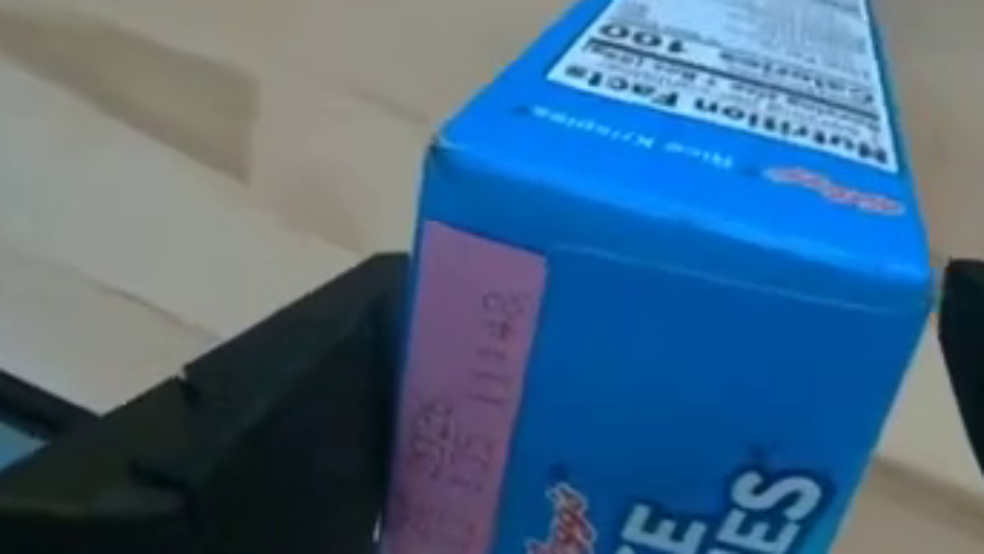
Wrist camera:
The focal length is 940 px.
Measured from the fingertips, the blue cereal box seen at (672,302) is 3 cm away.
